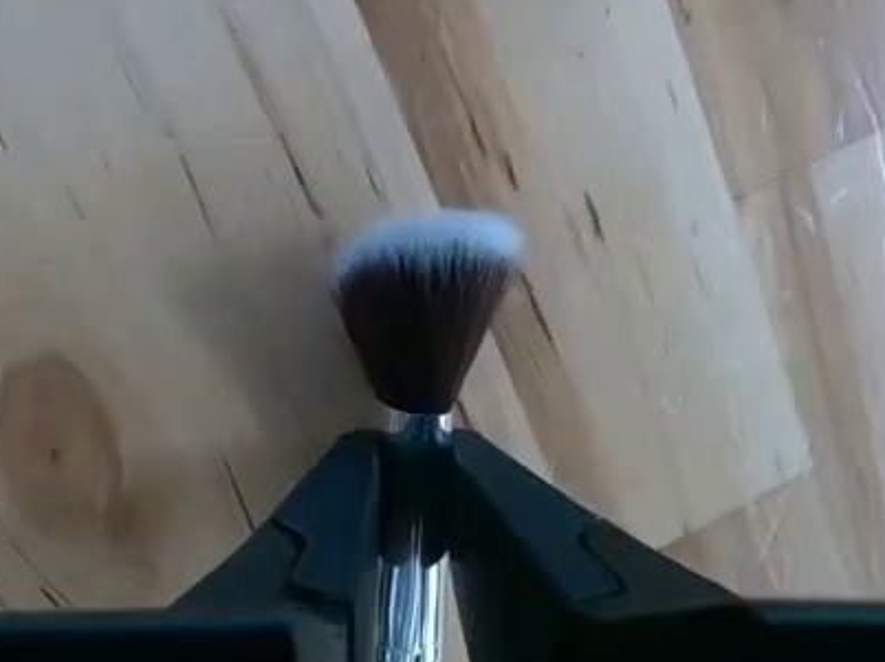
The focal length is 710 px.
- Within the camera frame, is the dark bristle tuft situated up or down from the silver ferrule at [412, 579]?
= up
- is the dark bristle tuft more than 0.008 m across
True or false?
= true
